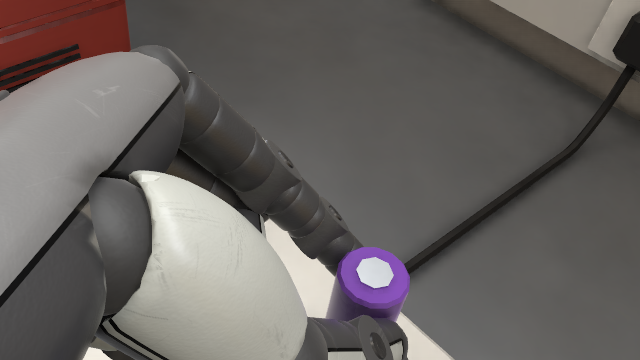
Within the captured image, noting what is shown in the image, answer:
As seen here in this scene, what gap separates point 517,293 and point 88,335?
32.3 cm

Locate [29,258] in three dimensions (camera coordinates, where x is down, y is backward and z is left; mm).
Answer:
(8, -62, 30)

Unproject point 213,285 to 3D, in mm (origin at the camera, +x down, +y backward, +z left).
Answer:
(14, -79, 14)

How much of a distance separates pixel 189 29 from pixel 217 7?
0.04 metres

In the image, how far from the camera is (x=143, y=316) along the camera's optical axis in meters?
0.08

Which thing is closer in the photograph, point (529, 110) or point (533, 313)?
point (533, 313)

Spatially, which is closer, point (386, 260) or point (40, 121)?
point (40, 121)

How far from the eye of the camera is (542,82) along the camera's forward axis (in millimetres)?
508

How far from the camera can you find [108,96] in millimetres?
89

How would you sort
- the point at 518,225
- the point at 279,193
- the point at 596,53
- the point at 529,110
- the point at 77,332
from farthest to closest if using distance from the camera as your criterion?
the point at 529,110 > the point at 596,53 > the point at 518,225 > the point at 279,193 > the point at 77,332

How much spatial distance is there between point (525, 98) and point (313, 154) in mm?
197

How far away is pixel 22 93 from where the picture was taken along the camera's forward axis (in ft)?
0.28

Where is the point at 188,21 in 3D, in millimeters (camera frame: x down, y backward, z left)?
(-134, -501, 111)

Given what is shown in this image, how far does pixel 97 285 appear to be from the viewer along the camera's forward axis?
0.07 m

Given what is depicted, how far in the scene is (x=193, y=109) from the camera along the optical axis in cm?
12.0

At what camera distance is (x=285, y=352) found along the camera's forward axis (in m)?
0.09

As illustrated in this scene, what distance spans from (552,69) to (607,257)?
0.716ft

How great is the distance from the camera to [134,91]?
94 millimetres

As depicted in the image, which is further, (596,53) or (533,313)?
(596,53)

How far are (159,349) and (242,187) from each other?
0.201 ft

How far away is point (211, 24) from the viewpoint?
50.3 cm

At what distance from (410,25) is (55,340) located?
1.704 feet

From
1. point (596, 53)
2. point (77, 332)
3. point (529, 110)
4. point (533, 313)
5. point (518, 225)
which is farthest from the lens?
point (529, 110)
